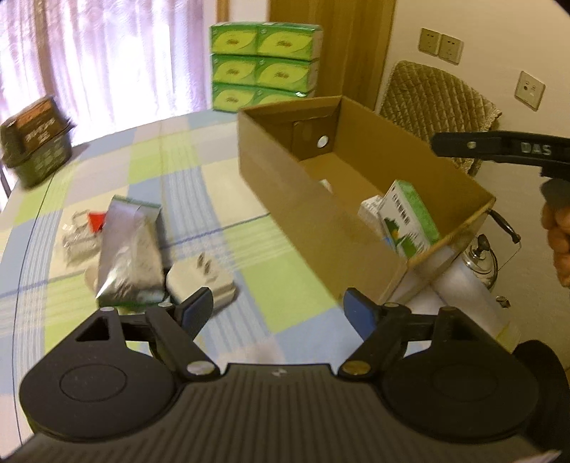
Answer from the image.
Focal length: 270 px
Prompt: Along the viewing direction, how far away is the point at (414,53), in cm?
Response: 69.4 cm.

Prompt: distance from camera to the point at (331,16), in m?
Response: 0.614 m.

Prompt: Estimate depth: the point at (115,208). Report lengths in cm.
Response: 32.8 cm.

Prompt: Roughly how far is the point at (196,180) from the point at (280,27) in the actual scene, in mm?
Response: 388 mm.

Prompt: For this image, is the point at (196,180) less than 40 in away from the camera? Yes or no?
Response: Yes.

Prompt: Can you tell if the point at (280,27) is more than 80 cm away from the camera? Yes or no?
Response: No.

